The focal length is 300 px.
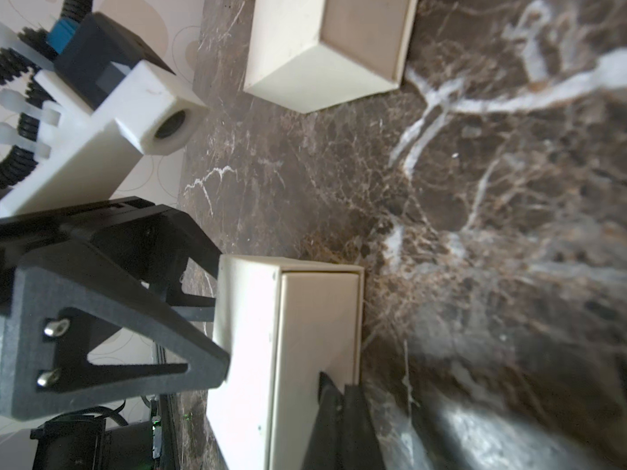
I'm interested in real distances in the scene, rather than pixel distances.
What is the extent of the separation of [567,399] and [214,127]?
39.7 cm

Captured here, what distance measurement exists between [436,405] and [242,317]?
0.079 metres

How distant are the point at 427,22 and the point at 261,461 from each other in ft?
0.492

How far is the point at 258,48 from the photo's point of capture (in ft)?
0.461

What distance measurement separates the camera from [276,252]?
0.631 feet

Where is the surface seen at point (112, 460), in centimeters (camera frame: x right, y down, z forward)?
(-25.7, 27.3, 41.4)

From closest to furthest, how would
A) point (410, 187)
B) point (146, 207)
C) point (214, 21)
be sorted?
point (410, 187) → point (146, 207) → point (214, 21)

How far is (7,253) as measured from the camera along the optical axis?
12.2cm

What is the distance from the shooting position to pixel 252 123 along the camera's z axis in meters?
0.256

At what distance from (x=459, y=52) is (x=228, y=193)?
24.7 cm

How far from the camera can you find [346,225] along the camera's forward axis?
0.431ft

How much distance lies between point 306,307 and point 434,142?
0.220ft

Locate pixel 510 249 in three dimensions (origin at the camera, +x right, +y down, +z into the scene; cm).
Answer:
(5.0, 0.3, 7.1)

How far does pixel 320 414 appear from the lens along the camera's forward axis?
0.080 metres

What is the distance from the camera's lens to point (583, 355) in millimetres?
57

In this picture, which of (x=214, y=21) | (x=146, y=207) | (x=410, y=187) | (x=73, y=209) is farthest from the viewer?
(x=214, y=21)

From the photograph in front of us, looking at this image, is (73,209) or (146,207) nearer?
(73,209)

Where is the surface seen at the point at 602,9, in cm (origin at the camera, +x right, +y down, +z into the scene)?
(6.3, -4.6, 5.8)

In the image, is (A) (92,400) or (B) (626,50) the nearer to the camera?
(B) (626,50)

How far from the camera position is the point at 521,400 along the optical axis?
0.066 metres

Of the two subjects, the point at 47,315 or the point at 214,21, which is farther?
the point at 214,21

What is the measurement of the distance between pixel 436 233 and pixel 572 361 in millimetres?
44

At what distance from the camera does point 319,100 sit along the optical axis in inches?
5.64
